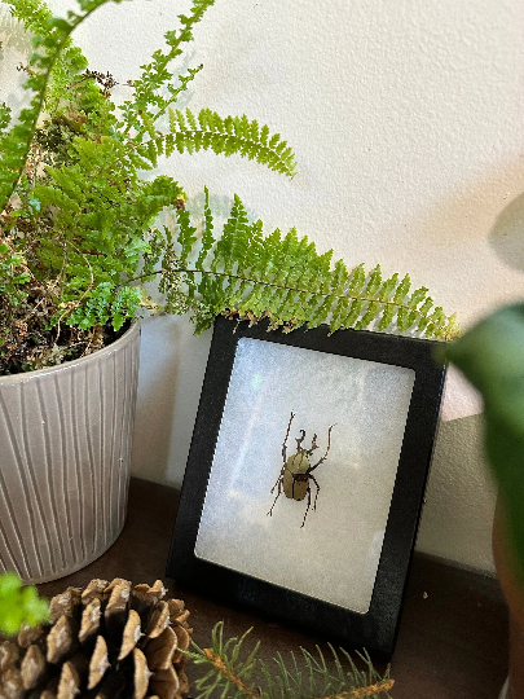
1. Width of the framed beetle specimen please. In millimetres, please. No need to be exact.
Around 152 mm across.
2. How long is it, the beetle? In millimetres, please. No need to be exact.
I'd guess 73 mm.
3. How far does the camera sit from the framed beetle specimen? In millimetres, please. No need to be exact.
I'd estimate 525 mm.
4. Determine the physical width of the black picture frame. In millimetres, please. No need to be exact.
Somewhere near 144 mm.
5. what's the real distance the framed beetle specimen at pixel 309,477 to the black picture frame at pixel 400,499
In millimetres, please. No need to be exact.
Just about 62 mm.
